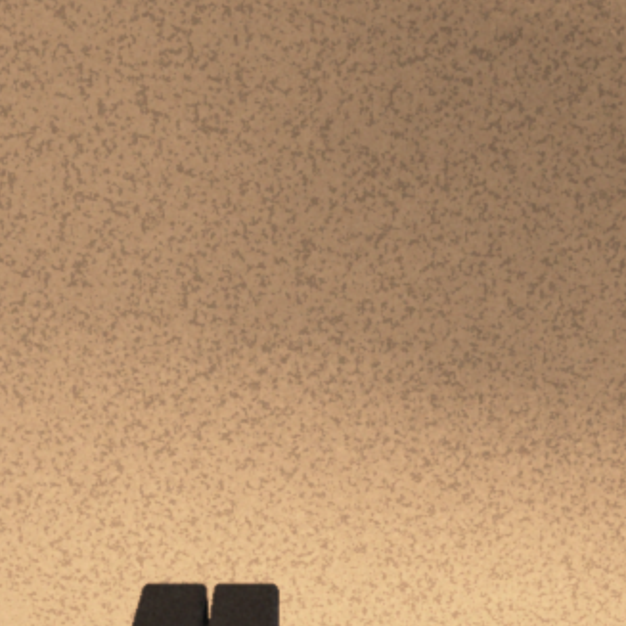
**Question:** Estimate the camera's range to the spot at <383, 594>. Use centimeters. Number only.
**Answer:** 17.5

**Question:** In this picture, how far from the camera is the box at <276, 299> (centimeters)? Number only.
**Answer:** 16.1

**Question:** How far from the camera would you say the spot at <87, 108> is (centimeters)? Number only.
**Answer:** 15.3

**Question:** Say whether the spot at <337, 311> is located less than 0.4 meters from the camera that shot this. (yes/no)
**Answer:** Yes

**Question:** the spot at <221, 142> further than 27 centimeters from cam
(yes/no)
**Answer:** No

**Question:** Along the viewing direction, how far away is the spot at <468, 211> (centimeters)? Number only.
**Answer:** 15.9

